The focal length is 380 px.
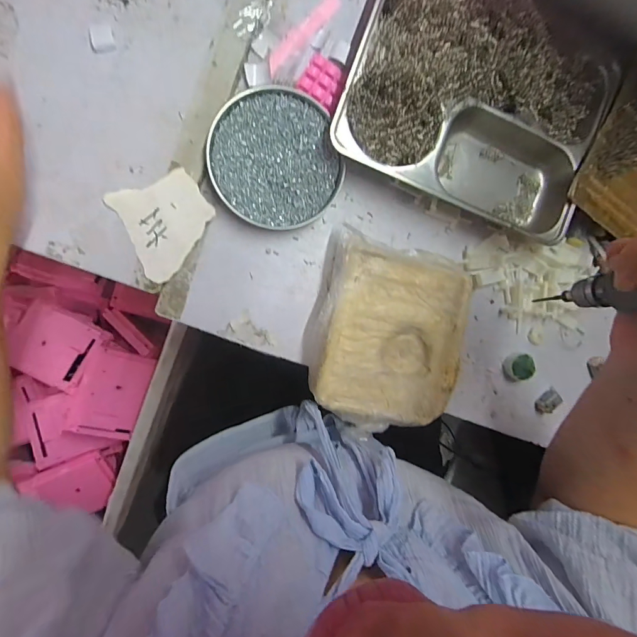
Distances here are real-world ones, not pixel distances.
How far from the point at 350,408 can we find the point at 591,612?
0.774 feet

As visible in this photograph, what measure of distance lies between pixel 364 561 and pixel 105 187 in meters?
0.396

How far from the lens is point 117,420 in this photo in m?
0.704

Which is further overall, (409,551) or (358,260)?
(358,260)

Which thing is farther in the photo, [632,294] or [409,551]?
[409,551]

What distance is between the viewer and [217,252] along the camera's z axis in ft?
1.319

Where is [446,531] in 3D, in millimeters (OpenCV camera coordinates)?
(102, 170, 299)

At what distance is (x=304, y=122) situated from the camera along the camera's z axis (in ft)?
1.272

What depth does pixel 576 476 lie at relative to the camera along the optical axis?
1.140ft

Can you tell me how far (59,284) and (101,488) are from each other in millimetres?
420

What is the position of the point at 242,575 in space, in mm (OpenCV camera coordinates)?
(-46, 155, 226)

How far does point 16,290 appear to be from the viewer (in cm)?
75.0

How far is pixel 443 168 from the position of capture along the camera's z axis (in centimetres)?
42.5

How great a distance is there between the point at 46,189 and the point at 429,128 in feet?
1.258

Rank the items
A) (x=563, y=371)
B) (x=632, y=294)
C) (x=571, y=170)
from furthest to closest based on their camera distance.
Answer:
1. (x=563, y=371)
2. (x=571, y=170)
3. (x=632, y=294)

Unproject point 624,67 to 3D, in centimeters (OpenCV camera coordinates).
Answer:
(33.6, -27.6, 41.2)

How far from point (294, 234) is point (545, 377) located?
1.187ft

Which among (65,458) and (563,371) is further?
(65,458)

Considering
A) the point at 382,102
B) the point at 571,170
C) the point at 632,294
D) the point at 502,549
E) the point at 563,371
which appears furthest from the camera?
the point at 563,371

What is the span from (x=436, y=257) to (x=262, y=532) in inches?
12.37

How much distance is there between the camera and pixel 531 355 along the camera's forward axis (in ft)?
1.549

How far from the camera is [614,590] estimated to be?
10.18 inches

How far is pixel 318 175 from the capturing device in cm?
39.9
